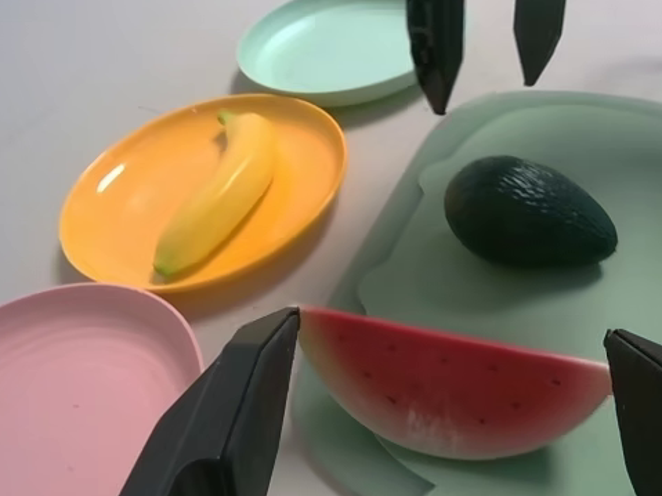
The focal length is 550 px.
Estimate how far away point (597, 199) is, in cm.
33.0
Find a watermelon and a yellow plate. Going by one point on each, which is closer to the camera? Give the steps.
Watermelon: pixel (449, 395), depth ≈ 21.6 cm
Yellow plate: pixel (120, 203), depth ≈ 39.2 cm
Comparison: 21.6 < 39.2
Closer: watermelon
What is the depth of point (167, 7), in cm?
59.0
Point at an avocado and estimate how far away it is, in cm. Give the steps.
Position in the image: (513, 210)
Opposite edges: (445, 212), (604, 212)
Apparent size = 604 - 445 = 159 px
Real size ≈ 8.4 cm
Distance from the camera = focal length × real size / apparent size = 550 × 8.4 / 159 = 29.1 cm
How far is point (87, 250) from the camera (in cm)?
35.5
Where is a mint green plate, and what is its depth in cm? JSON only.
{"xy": [332, 47], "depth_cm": 49.3}
